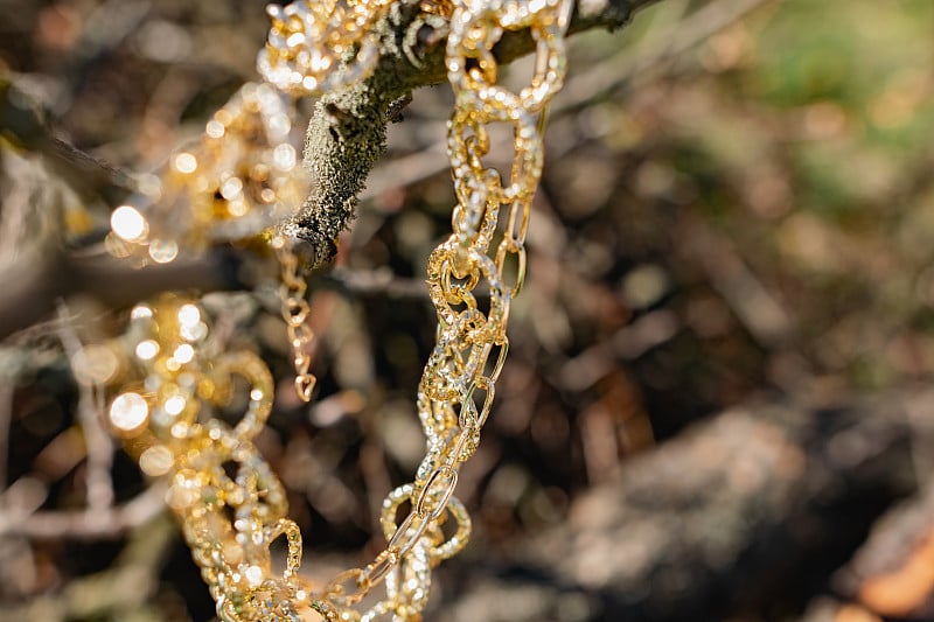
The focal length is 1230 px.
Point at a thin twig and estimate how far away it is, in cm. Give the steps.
Position in the image: (89, 427)
Opposite edges: (63, 303), (107, 507)
Span in the image = √((107 - 63)² + (507 - 303)²) = 209 px
True span ≈ 8.0 cm
Depth = focal length · true span / span in the image = 1230 · 8.0 / 209 = 47.1 cm
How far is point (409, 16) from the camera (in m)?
0.28
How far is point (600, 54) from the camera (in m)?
0.62
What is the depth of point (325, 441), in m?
0.59
